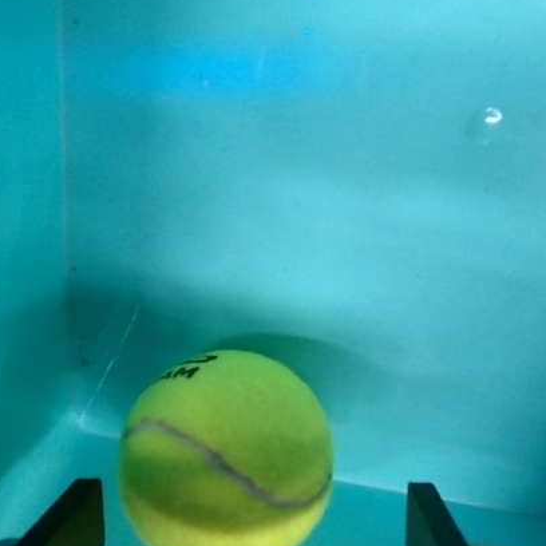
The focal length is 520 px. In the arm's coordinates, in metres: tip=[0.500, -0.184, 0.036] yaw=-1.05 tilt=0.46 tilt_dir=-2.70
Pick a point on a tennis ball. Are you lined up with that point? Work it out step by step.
Tennis ball: at (226, 459)
Where the gripper would land: (259, 493)
Gap right in the picture ≈ -0.007 m
Gap up in the picture ≈ 0.030 m
Picture right, in the arm's axes = (cos(yaw), sin(yaw)) = (cos(-1.05), sin(-1.05)) = (0.498, -0.867)
Picture up, in the arm's axes = (-sin(yaw), cos(yaw)) = (0.867, 0.498)
Move = gap right × picture right + gap up × picture up = -0.007 × (0.498, -0.867) + 0.030 × (0.867, 0.498) = (0.023, 0.021) m
Goal = tip + move = (0.500, -0.184) + (0.023, 0.021) = (0.523, -0.163) m
Distance to move = √(0.023² + 0.021²) = 0.031 m
Lined up (within 0.02 m)? 0.031 ≥ 0.02, so no
